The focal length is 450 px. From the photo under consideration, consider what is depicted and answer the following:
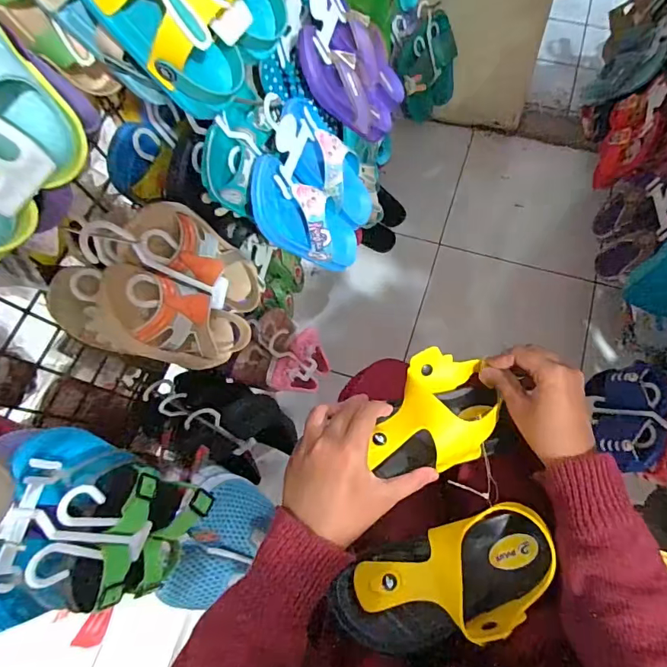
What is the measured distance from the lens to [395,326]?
1.116 meters

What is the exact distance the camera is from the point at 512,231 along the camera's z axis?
3.689ft

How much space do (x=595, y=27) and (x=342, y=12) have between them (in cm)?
123.0

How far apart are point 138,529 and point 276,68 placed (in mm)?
562

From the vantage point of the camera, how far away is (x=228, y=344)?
0.619 m

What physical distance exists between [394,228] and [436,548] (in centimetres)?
92.3

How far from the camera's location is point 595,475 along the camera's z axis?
0.315m

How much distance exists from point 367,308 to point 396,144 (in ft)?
1.343

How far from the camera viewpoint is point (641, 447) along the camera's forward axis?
1.786ft

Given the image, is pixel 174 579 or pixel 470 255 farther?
pixel 470 255

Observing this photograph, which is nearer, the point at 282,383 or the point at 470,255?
the point at 282,383

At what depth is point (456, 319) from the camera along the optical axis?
1079mm

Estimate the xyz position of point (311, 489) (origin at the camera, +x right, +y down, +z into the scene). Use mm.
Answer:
(-13, 115, 338)

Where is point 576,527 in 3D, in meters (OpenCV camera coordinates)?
(0.181, 0.144, 0.313)

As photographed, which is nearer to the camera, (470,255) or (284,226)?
(284,226)

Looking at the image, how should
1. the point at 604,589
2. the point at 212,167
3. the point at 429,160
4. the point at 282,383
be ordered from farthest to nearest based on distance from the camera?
the point at 429,160, the point at 282,383, the point at 212,167, the point at 604,589

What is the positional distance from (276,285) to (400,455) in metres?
0.543

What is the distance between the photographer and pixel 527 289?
42.61 inches

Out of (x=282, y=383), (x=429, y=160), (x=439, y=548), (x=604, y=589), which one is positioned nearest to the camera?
(x=604, y=589)

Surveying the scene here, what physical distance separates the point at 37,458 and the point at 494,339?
89.5cm

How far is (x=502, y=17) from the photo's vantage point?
0.930m

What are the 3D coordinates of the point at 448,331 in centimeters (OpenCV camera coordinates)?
(28.8, -0.4, 107.0)

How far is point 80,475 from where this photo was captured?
0.493 m
